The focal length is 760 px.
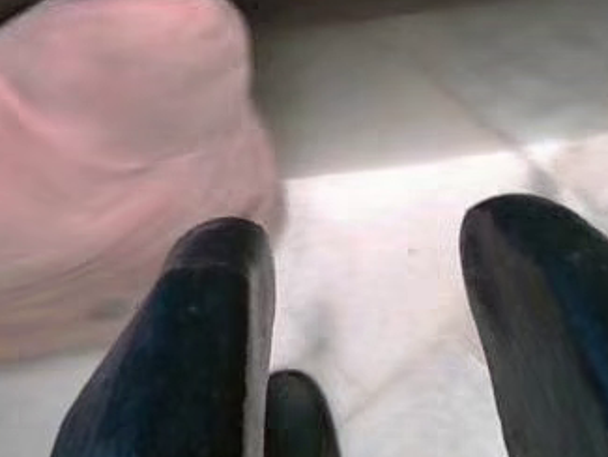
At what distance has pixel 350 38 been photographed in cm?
72.8

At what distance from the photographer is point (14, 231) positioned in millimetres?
434

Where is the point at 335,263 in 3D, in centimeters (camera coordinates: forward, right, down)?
(67.3, 2.7, 2.9)

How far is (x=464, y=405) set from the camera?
64.4 cm

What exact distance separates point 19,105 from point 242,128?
5.85 inches

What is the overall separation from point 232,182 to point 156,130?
0.091 meters

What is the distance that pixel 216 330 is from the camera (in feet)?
0.216

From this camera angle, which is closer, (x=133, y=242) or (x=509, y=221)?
(x=509, y=221)

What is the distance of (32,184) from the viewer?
1.379 ft

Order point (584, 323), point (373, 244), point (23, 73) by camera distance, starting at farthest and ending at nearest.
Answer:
1. point (373, 244)
2. point (23, 73)
3. point (584, 323)

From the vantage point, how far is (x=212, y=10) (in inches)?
15.76

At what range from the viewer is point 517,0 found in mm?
737

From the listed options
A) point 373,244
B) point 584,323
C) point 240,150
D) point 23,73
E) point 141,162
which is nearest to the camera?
point 584,323

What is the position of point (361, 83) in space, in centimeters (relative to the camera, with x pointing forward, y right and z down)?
(71.4, 5.4, -14.0)

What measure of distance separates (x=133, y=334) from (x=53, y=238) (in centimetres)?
40.2

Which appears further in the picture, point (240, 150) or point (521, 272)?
point (240, 150)

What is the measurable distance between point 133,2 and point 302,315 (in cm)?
35.9

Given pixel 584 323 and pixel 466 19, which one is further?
pixel 466 19

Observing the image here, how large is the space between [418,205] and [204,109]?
297mm

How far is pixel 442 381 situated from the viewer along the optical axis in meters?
0.648

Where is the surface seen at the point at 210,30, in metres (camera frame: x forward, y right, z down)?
(0.402, -0.052, -0.108)

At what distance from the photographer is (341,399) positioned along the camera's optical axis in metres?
0.651

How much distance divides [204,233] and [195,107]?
0.359 metres
